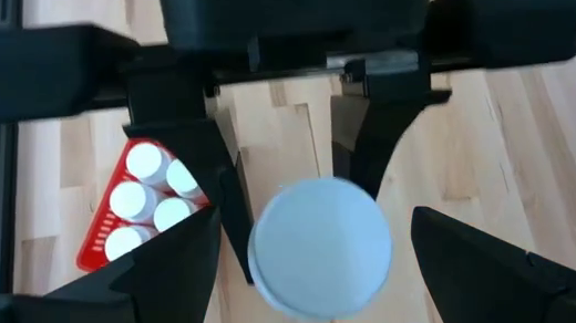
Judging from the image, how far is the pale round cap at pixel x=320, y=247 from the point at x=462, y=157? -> about 38.5 centimetres
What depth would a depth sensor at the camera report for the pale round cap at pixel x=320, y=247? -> about 9.0 centimetres
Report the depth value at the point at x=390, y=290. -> about 38.9 centimetres
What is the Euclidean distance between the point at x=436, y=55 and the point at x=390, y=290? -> about 32.1 centimetres
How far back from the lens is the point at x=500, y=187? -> about 41.1 centimetres
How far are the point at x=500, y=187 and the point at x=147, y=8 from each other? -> about 49.5 centimetres
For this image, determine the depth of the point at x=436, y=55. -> about 12.7 centimetres
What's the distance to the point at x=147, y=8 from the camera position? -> about 47.5 centimetres
